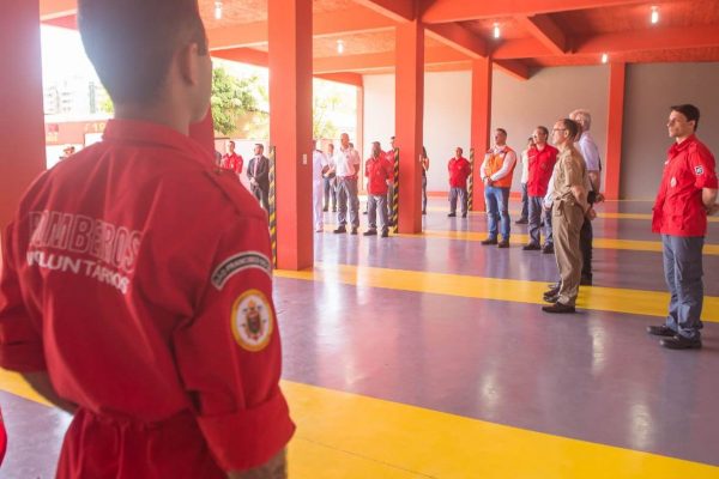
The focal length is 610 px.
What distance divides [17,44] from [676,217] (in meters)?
4.86

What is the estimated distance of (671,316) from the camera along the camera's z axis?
16.8ft

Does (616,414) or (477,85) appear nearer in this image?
(616,414)

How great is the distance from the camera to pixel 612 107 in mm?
19312

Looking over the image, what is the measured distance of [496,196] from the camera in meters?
10.3

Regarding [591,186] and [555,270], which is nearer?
[591,186]

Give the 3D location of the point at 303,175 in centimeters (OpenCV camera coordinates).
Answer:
(-77, -88, 836)

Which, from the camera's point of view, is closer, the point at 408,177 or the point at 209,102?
the point at 209,102

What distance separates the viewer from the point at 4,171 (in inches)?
155

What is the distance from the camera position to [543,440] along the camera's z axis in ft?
10.7

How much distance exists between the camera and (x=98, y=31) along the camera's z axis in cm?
105

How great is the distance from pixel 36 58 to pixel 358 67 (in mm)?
14659

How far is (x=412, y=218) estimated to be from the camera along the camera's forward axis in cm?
1199

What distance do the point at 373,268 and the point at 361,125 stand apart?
15.9 m

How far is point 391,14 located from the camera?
11070 mm

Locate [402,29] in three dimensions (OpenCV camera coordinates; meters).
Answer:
(0.83, -4.10, 11.84)

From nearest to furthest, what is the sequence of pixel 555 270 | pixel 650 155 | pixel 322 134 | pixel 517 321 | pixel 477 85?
pixel 517 321 < pixel 555 270 < pixel 477 85 < pixel 650 155 < pixel 322 134

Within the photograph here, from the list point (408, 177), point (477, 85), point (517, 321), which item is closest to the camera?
point (517, 321)

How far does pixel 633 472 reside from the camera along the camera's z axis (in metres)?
2.93

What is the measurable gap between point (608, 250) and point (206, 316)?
385 inches

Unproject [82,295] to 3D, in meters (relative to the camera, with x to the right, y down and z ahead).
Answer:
(-0.47, 0.09, 1.03)

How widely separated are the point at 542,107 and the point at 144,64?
21.0 meters

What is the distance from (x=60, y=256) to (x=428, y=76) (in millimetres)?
22145
